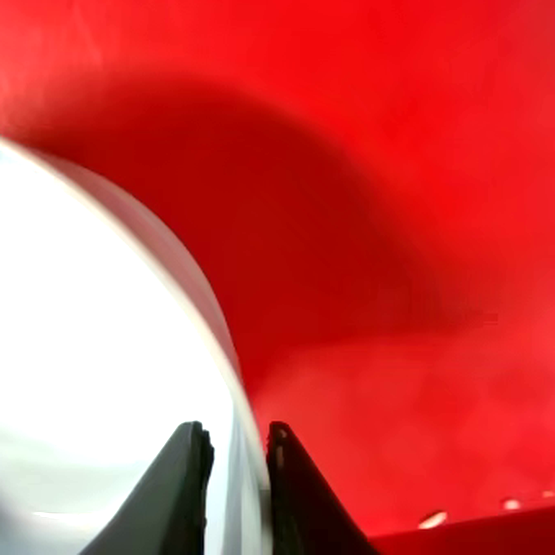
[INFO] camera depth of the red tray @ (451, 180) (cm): 10
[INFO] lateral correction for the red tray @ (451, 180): right
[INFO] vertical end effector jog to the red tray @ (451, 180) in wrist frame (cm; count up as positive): 4
